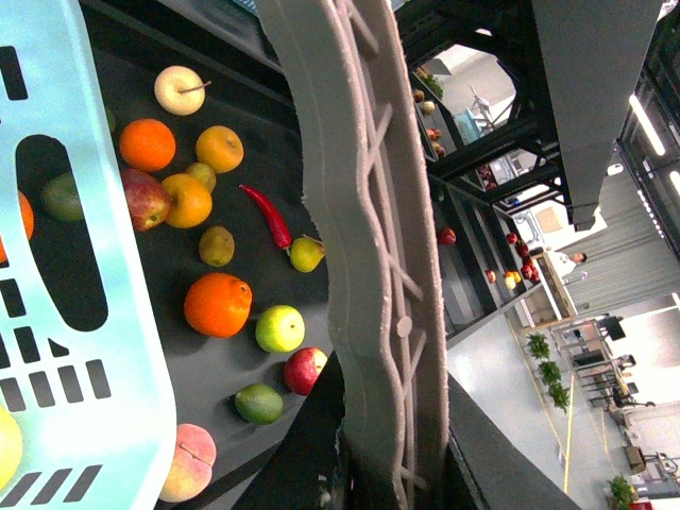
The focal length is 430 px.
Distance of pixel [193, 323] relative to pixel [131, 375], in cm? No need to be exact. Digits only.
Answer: 38
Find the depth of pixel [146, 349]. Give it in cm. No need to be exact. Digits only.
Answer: 21
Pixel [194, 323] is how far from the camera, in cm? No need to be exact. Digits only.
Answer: 58
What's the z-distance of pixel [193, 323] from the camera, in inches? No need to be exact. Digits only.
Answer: 23
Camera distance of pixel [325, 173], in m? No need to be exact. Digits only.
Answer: 0.06
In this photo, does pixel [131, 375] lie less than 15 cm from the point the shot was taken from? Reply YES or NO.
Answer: NO
